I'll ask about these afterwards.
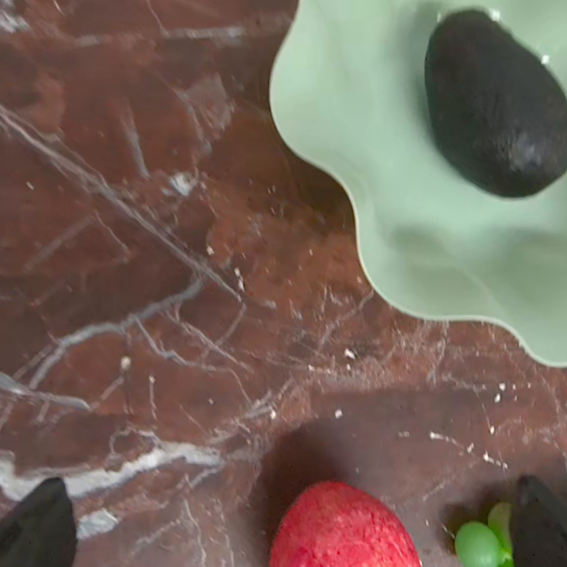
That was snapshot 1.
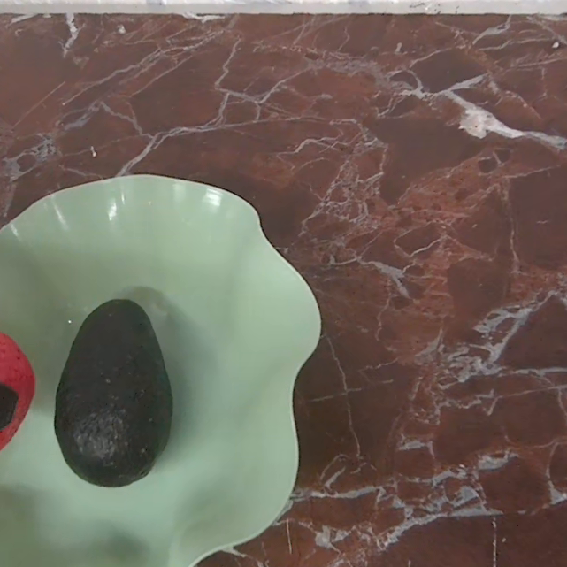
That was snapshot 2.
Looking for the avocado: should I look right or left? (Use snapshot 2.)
left
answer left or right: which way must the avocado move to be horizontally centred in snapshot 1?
left
